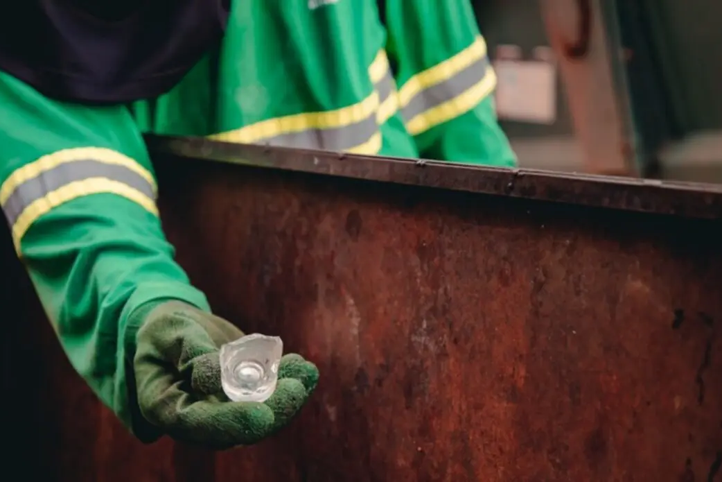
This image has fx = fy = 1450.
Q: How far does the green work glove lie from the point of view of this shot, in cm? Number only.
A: 139
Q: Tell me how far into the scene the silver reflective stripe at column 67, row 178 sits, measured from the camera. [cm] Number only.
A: 162
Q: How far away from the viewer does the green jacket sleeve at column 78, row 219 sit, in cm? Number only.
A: 160
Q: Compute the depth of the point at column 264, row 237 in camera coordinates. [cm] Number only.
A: 169
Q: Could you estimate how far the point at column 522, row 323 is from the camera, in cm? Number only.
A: 145
